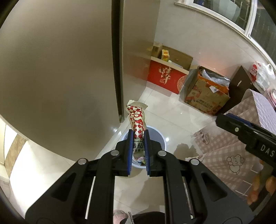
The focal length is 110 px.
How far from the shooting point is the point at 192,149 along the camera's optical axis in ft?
2.609

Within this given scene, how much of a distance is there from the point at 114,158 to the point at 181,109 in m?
1.076

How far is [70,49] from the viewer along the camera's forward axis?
0.202 meters

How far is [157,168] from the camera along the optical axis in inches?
2.63

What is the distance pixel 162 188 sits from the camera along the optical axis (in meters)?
0.592

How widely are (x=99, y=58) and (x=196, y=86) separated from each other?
2.928 ft

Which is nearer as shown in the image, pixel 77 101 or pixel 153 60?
pixel 77 101

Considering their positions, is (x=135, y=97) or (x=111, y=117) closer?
(x=111, y=117)

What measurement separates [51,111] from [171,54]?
120.4 cm

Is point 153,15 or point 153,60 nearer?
point 153,15

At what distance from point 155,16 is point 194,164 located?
2.569ft

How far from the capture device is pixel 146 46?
64.2 cm

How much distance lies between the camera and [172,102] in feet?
3.586

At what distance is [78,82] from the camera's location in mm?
289

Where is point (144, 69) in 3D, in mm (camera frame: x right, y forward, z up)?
(44, 818, 301)

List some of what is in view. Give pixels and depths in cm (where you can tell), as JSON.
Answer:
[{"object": "red box", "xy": [165, 77], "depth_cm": 109.4}, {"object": "pink checked cloth", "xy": [232, 146]}, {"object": "tall brown cabinet", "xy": [60, 77], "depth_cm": 21.8}, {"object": "pale blue trash bin", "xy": [162, 137], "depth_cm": 58.0}, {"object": "printed cardboard box", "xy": [207, 96], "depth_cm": 90.0}, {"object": "red-and-white snack wrapper", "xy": [137, 118], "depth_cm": 13.5}]

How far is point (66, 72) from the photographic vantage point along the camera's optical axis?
0.759 ft

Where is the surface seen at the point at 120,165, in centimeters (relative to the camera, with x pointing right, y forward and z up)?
(-1.4, 7.1, -4.4)
